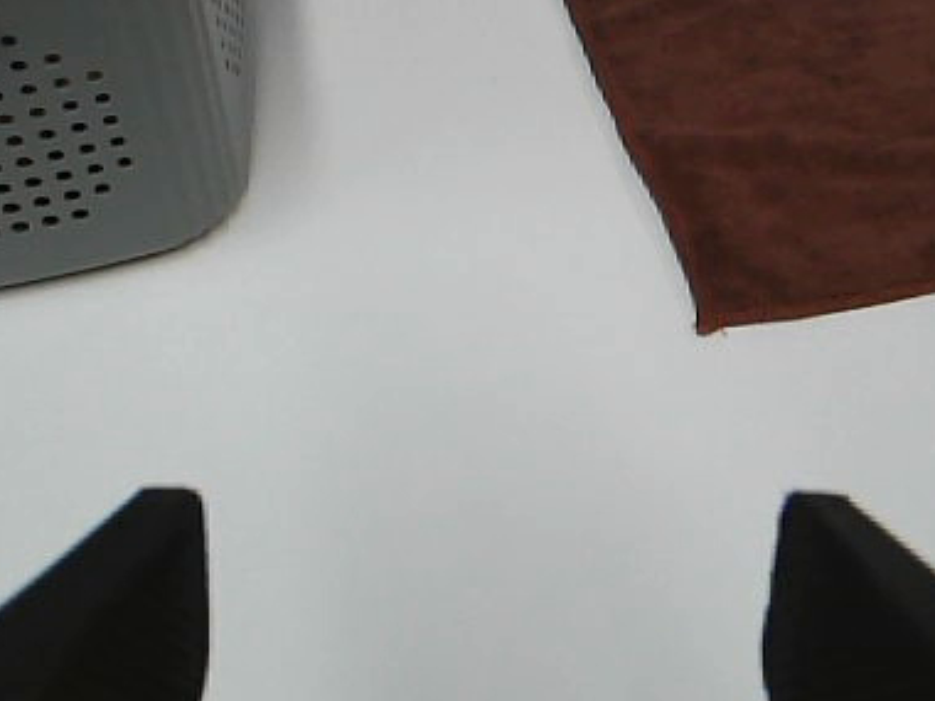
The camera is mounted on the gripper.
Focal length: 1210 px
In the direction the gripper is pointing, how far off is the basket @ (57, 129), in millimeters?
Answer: around 304mm
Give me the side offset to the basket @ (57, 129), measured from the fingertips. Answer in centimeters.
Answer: left: 14.3cm
